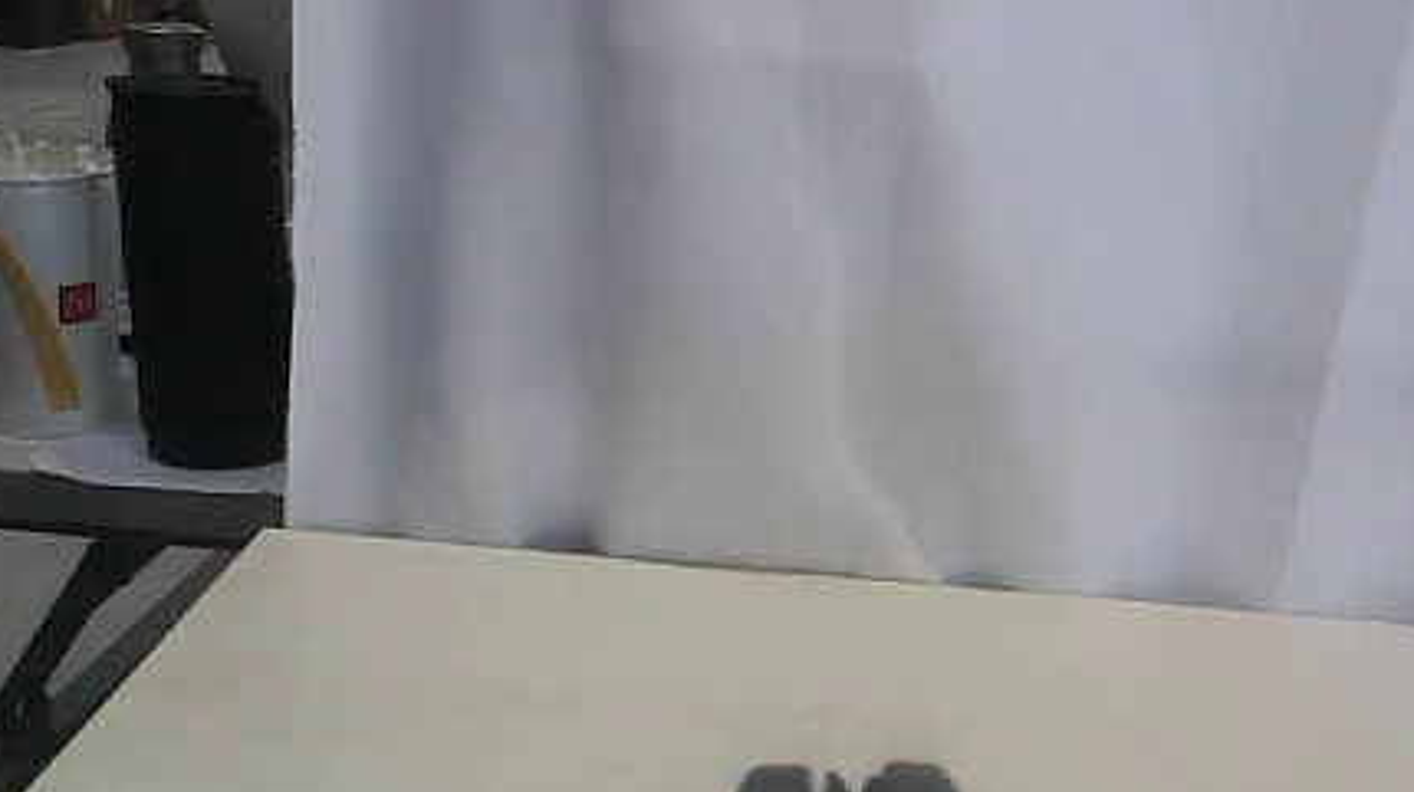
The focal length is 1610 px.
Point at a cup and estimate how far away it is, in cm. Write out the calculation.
Pixel: (21, 211)
Edges: (12, 153), (23, 436)
Apparent size = sqrt((23 - 12)^2 + (436 - 153)^2) = 283 px
Real size ≈ 13.7 cm
Depth = focal length * real size / apparent size = 1610 * 13.7 / 283 = 77.9 cm
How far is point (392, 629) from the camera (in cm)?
63.2
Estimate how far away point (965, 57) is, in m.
0.62
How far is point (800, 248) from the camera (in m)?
0.65
